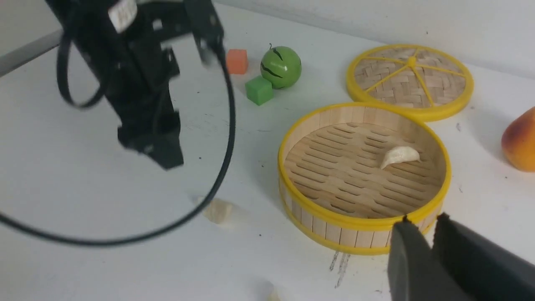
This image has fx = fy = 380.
What gripper opening do I need for the green cube at x=259, y=88? Use millimetres. Return JSON.
Answer:
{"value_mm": 51}
I'm wondering how far the green cube at x=259, y=88 is from the orange cube at x=236, y=54. Use millimetres. Return JSON.
Answer:
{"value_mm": 108}
